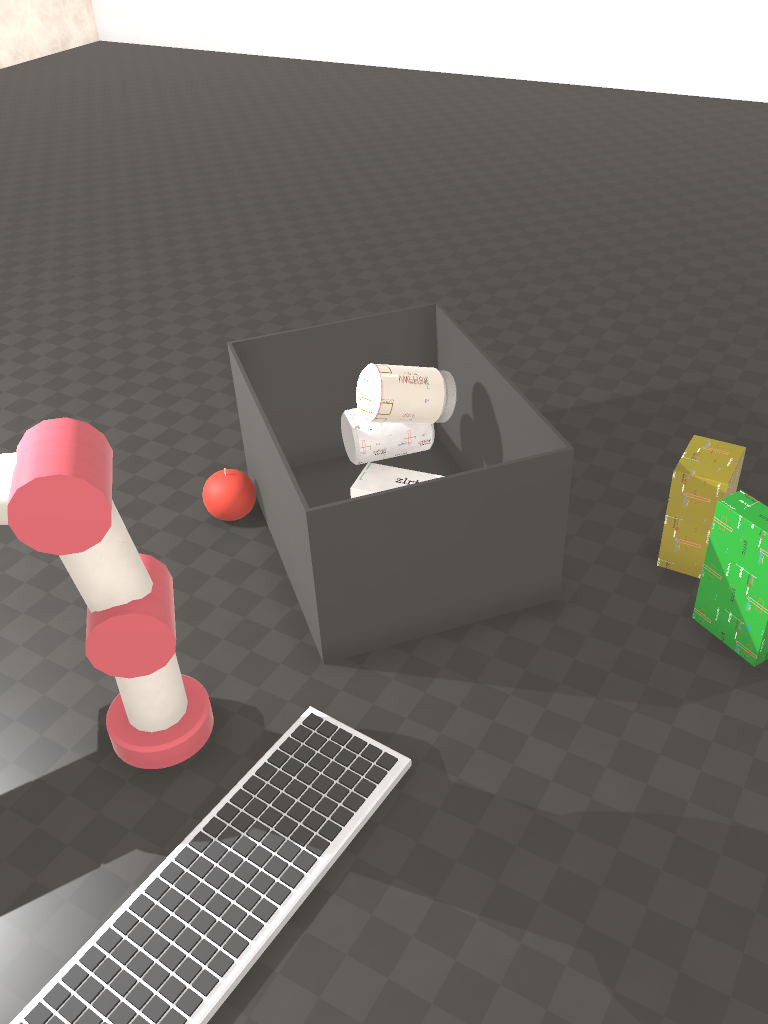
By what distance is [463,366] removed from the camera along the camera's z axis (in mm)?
1268

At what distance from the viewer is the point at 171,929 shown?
816mm

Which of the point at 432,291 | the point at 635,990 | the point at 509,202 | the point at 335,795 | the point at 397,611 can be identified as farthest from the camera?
the point at 509,202

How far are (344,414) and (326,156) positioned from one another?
5.252 feet

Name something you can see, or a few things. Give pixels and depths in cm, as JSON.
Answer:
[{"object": "keyboard", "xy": [227, 884], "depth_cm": 84.8}, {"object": "can", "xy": [382, 438], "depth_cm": 122.6}]

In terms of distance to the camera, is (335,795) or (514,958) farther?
(335,795)

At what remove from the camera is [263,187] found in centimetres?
241.0

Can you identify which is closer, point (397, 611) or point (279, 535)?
point (397, 611)

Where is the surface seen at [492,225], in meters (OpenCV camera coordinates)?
(0.246, -0.649, 2.135)

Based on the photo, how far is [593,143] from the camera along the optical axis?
8.483 ft

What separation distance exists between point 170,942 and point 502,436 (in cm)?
68.9

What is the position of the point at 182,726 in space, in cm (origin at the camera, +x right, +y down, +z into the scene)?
(-20.8, 22.1, 97.2)

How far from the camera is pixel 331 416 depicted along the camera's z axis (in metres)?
1.365

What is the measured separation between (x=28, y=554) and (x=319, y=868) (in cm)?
63.9

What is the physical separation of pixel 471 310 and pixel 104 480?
3.738 feet

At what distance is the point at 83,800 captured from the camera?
946 mm

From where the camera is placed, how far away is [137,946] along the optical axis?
80.8cm

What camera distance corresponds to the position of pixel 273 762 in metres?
0.953
